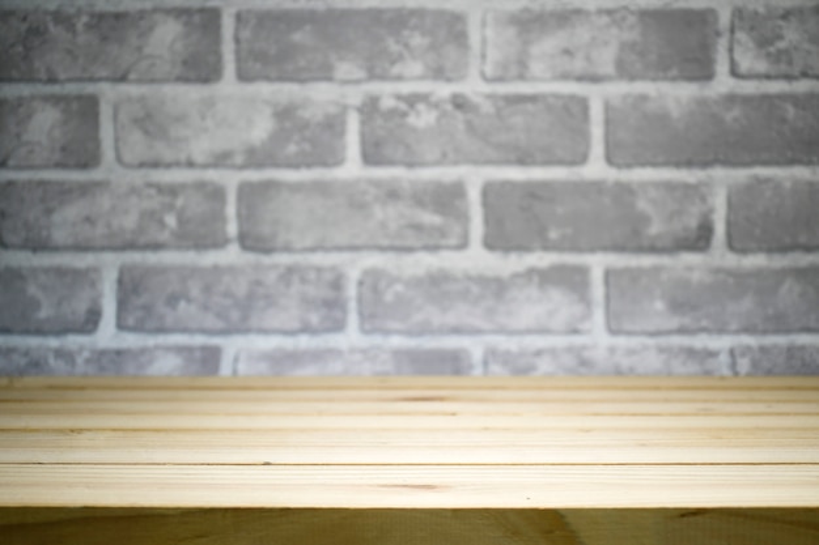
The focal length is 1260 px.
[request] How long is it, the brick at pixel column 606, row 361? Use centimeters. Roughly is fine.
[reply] 20
